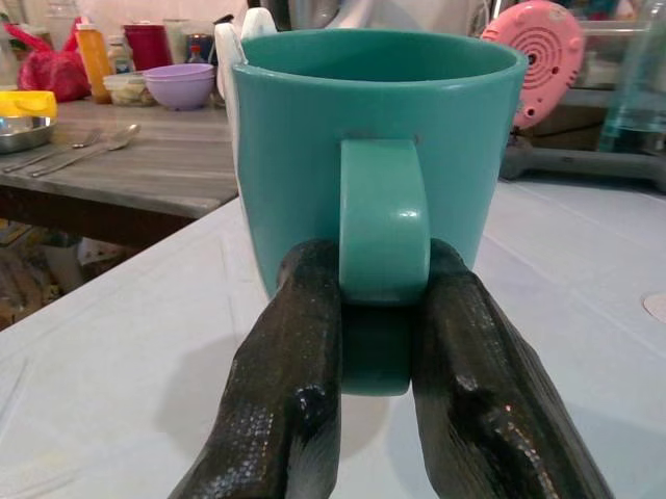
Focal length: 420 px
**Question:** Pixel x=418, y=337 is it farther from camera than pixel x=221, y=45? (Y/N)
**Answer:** N

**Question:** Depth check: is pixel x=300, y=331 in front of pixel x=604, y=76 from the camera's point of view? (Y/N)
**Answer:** Y

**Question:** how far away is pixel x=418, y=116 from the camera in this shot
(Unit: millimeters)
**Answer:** 86mm

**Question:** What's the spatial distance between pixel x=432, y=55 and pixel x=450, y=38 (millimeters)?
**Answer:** 9mm

